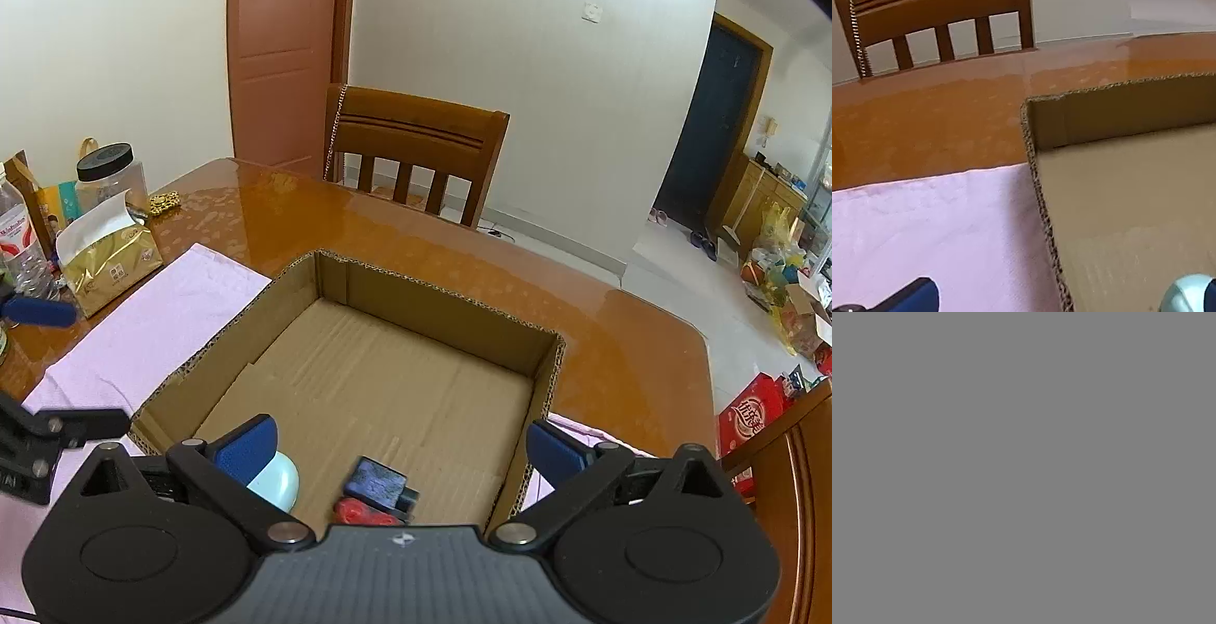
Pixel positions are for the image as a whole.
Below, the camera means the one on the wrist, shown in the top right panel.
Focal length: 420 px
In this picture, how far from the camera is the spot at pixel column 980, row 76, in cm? 55.3
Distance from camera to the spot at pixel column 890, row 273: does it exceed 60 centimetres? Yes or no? no
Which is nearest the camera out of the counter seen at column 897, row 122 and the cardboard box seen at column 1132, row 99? cardboard box
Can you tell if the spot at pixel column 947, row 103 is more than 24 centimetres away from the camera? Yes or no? yes
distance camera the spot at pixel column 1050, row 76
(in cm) 53.2
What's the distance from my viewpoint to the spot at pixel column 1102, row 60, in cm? 55.4
